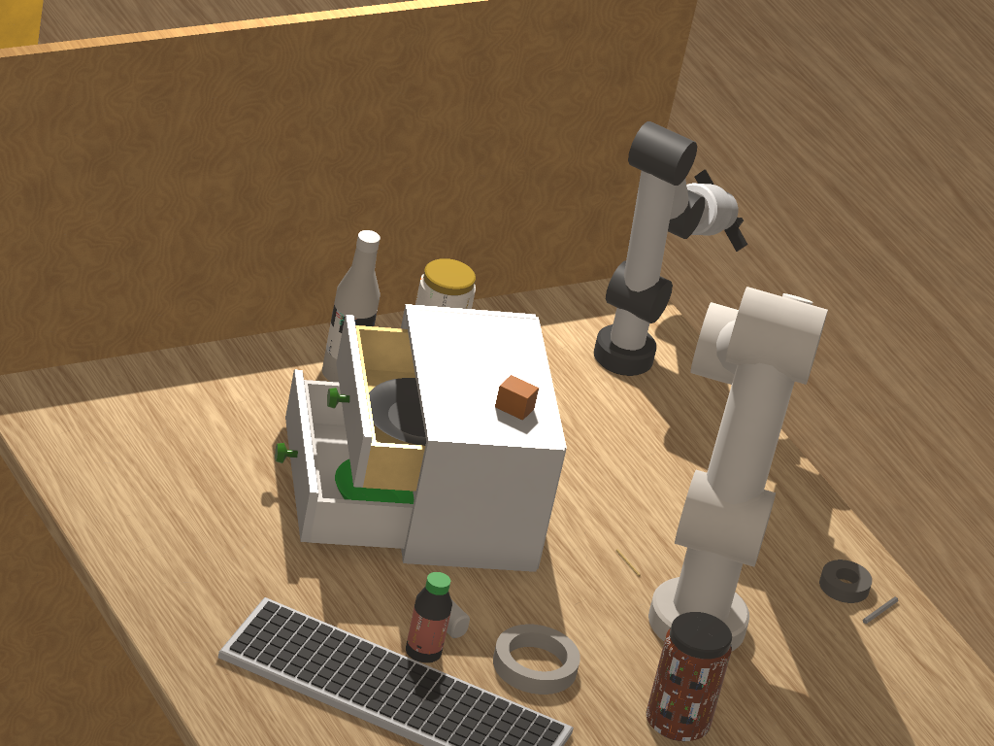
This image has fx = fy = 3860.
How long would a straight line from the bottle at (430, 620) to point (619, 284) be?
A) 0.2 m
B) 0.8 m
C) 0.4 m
B) 0.8 m
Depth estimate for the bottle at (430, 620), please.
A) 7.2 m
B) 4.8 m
B) 4.8 m
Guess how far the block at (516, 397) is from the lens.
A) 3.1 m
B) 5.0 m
B) 5.0 m
